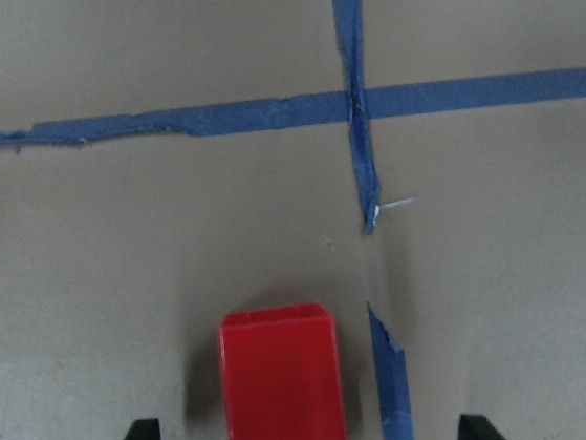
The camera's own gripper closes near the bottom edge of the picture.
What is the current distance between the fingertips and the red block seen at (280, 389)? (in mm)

I'd put it at 39mm.

